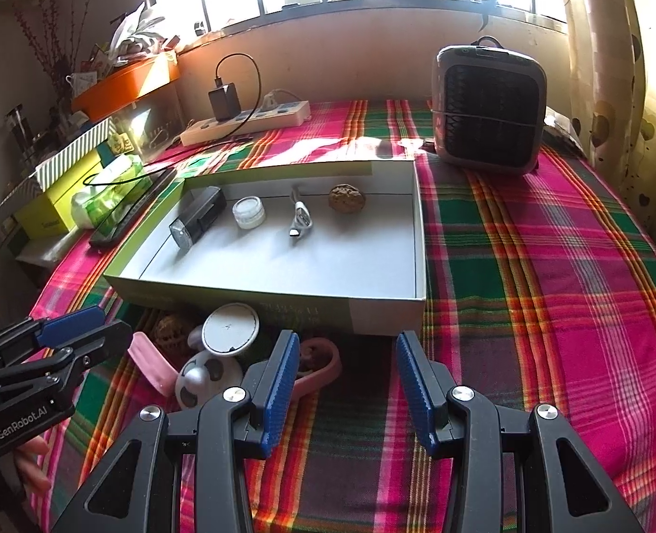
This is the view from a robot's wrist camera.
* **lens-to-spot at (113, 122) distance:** 42 cm
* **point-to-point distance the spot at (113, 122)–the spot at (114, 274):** 46 cm
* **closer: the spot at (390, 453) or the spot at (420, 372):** the spot at (420, 372)
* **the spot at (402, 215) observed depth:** 23 cm
